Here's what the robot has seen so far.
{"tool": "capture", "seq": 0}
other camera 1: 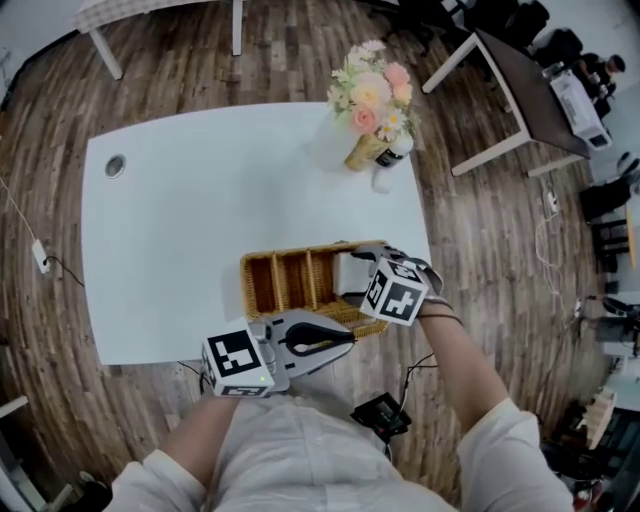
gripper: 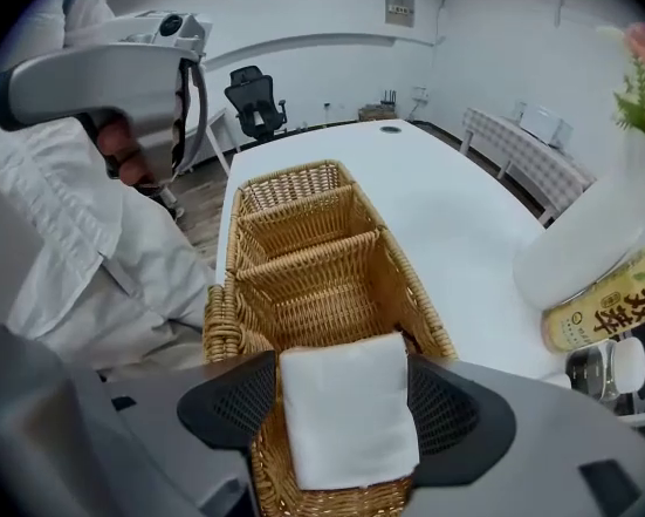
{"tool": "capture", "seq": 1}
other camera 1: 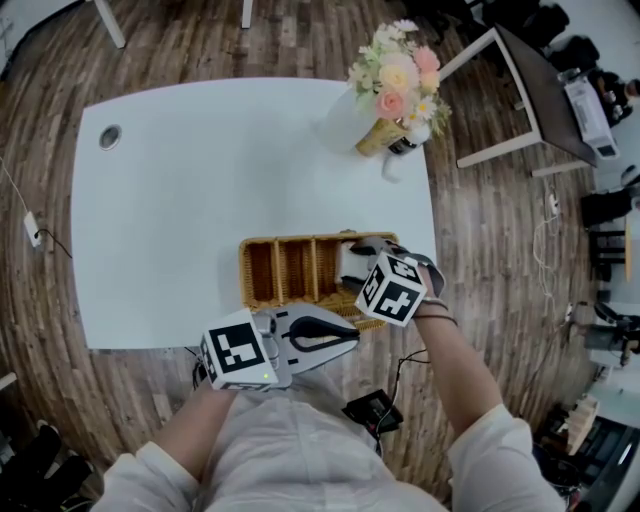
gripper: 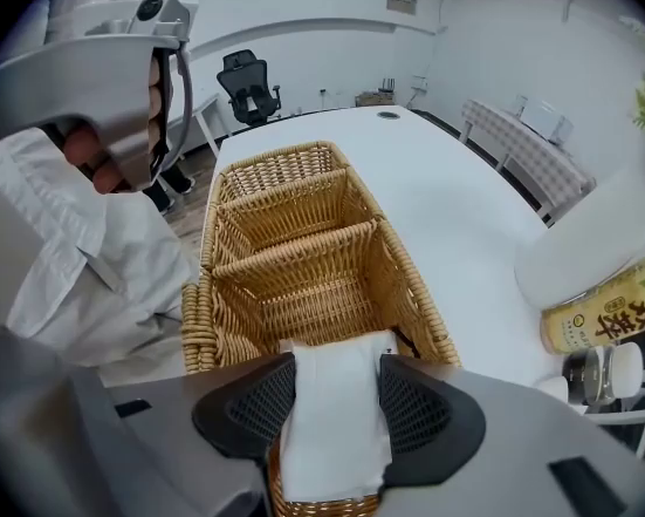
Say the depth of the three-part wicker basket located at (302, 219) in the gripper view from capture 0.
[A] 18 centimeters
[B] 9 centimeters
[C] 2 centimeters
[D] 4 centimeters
[A] 18 centimeters
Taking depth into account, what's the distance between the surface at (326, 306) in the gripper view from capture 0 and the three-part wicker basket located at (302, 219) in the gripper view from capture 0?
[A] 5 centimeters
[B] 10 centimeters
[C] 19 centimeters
[B] 10 centimeters
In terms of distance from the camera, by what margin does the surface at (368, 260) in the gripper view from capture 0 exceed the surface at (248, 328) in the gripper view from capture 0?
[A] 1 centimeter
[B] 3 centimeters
[B] 3 centimeters
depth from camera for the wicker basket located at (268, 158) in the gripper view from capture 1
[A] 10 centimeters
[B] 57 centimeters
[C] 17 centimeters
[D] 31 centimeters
[C] 17 centimeters
